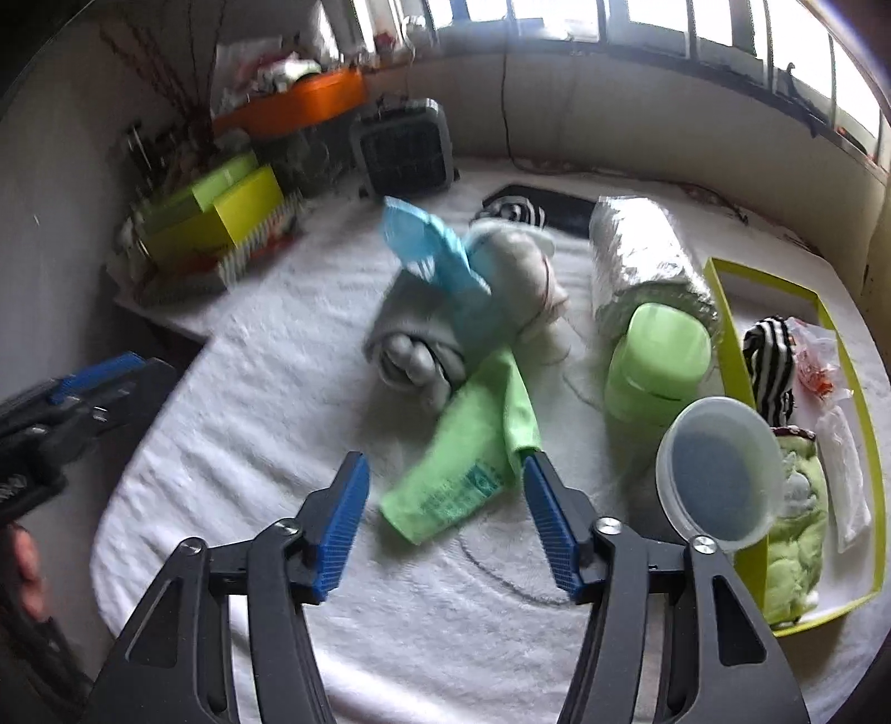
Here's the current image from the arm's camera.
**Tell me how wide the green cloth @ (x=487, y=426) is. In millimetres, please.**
51 mm

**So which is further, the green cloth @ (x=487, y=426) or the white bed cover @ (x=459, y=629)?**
The green cloth

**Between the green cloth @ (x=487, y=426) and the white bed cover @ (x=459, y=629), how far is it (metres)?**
0.110 m

